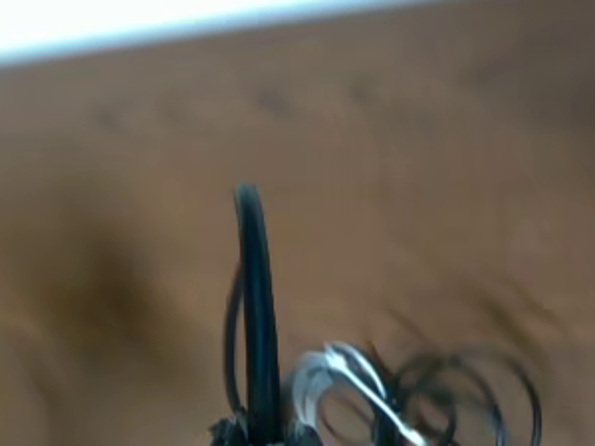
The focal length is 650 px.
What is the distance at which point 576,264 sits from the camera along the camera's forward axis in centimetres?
51.5

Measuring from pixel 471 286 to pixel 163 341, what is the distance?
0.28 m

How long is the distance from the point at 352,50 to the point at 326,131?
92 millimetres

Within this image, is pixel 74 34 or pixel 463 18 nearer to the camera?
pixel 463 18

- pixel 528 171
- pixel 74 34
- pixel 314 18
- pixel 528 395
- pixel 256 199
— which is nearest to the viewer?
pixel 528 395

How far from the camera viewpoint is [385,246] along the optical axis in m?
0.56

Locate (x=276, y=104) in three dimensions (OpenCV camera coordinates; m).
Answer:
(-0.022, -0.118, 0.650)

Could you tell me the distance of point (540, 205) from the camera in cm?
54.0

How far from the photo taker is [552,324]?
0.50 metres

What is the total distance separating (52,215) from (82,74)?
0.18 metres

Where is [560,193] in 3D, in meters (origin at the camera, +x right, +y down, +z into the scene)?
(0.212, -0.024, 0.540)

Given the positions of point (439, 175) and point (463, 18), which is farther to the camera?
point (463, 18)

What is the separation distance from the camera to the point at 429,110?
23.64 inches

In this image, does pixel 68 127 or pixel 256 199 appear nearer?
pixel 256 199

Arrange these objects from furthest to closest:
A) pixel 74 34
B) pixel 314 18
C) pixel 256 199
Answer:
pixel 74 34 > pixel 314 18 > pixel 256 199

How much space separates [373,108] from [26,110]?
1.360 feet

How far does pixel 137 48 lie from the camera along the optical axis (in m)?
0.73

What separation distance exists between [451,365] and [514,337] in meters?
0.05

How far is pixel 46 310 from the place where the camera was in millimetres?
636

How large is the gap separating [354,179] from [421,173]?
0.197 feet

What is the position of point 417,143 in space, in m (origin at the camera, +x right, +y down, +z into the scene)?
(0.107, -0.071, 0.592)

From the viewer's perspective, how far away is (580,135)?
1.814 ft

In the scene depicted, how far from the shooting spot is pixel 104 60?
742 millimetres
